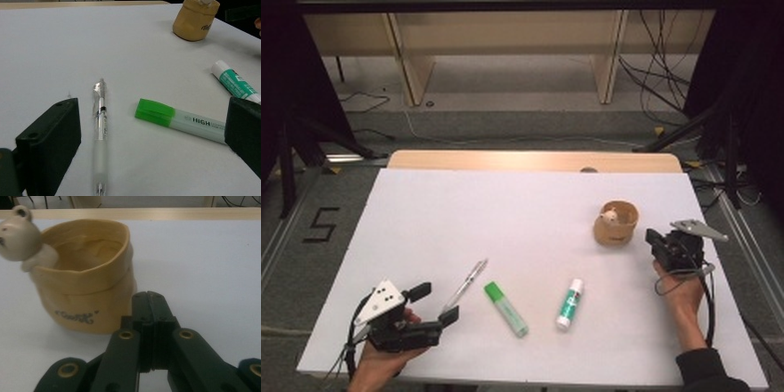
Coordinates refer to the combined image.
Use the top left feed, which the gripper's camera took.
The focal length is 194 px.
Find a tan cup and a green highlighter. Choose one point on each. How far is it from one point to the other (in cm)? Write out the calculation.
Tan cup: pixel (196, 17), depth ≈ 38.3 cm
Green highlighter: pixel (180, 120), depth ≈ 20.6 cm
Offset across the image ≈ 19.5 cm
Depth offset = 38.3 - 20.6 = 17.7 cm
Total distance = sqrt(offset across the image^2 + depth offset^2) = sqrt(19.5^2 + 17.7^2) = 26.3 cm
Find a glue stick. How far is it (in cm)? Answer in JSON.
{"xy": [238, 83], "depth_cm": 27.2}
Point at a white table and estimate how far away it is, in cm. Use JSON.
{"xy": [16, 54], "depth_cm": 25.8}
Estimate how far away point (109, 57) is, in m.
0.30
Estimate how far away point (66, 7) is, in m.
0.42
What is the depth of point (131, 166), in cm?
16.9
